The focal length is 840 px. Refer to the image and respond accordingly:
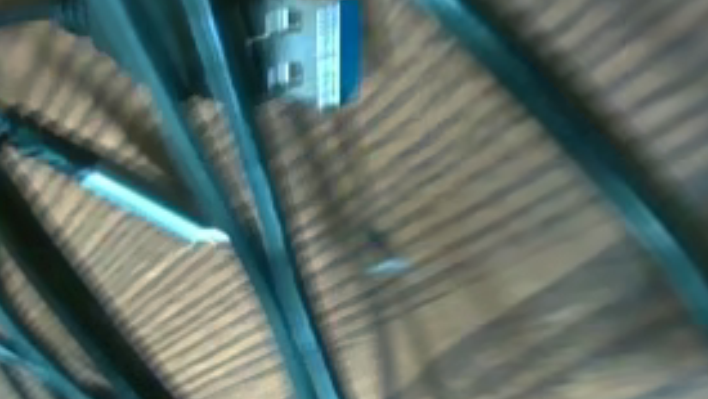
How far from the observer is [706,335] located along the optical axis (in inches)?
3.83

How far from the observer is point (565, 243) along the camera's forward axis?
101 mm

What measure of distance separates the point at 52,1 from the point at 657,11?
3.52 inches

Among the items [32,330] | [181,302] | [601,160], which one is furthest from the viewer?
[32,330]

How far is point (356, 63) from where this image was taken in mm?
98

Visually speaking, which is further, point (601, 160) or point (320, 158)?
point (320, 158)

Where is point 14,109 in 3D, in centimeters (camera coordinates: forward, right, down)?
(16.0, -6.6, -1.7)

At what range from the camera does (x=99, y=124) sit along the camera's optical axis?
0.477 ft

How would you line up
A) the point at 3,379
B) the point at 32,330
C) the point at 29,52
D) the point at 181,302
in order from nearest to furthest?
1. the point at 29,52
2. the point at 181,302
3. the point at 32,330
4. the point at 3,379

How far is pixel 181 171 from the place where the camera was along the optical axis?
138mm

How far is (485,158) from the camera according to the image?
3.97 inches

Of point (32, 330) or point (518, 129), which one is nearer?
point (518, 129)

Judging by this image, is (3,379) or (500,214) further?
(3,379)

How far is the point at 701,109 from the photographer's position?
0.270ft

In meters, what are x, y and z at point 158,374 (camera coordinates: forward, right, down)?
(0.199, -0.048, 0.043)

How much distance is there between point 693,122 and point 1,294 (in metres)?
0.17

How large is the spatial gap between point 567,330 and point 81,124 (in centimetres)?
9.1

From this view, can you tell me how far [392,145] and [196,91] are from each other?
1.04 inches

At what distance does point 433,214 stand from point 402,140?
0.01m

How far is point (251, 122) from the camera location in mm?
107

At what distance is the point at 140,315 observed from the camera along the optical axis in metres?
0.18

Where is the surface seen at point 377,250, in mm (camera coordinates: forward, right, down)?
(123, 3, 8)

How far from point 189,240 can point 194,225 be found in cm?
1.5
